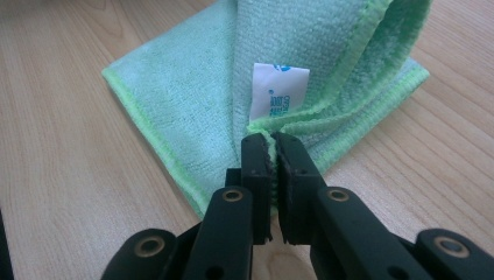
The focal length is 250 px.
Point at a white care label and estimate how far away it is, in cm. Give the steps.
Position in the image: (280, 81)
Endpoints: (252, 91), (305, 96)
Span in pixels = sqrt((305 - 252)^2 + (96 - 91)^2) = 53 px
Real span ≈ 2.0 cm
Depth = focal length * real span / span in pixels = 250 * 2.0 / 53 = 9.4 cm
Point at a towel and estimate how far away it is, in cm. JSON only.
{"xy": [178, 81], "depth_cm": 14.0}
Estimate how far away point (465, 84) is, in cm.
12.9
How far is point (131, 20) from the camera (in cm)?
18.4
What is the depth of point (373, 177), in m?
0.11
